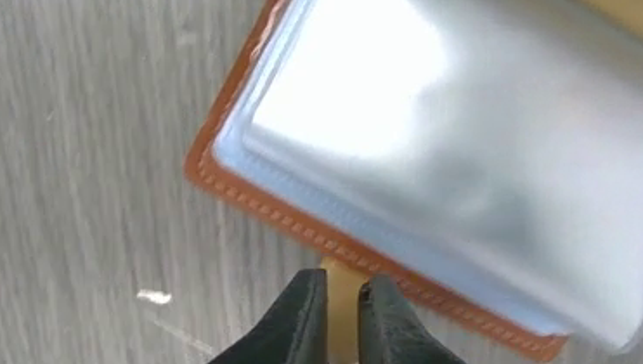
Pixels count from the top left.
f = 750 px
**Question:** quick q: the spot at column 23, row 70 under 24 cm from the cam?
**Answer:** yes

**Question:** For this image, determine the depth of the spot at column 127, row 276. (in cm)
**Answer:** about 19.1 cm

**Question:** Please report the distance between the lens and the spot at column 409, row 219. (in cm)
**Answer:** about 15.4 cm

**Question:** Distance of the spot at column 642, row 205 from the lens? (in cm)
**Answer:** about 15.1 cm

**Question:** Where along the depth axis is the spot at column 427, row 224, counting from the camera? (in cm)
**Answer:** about 15.3 cm

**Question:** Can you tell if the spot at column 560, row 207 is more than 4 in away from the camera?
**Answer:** yes

